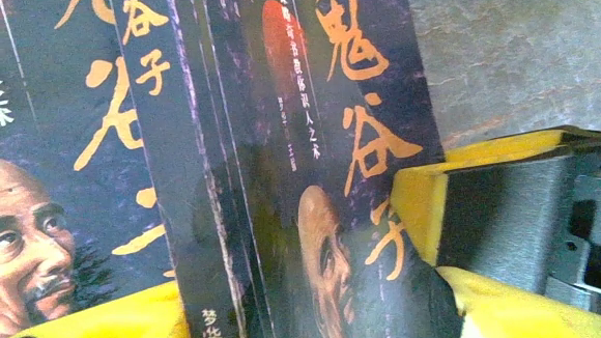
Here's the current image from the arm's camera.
What's the lateral misalignment of the book @ x=84, y=241 relative to the jaws?
Answer: left by 74 mm
What is the projected distance from the fingertips to the book @ x=84, y=241 along the approach direction?
Answer: ~25 mm
